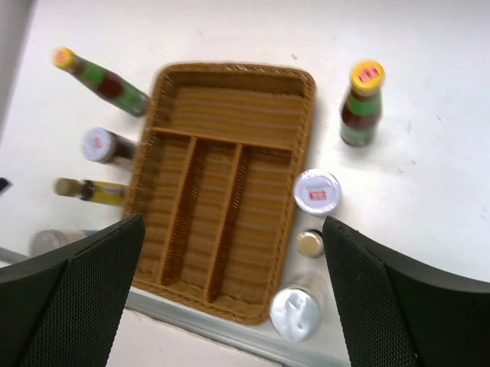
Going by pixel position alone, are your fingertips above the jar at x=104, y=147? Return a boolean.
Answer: false
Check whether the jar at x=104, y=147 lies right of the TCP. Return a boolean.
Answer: false
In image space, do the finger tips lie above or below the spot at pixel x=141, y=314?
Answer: above
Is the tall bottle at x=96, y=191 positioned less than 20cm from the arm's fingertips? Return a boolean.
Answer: false
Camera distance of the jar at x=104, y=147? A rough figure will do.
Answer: 52cm
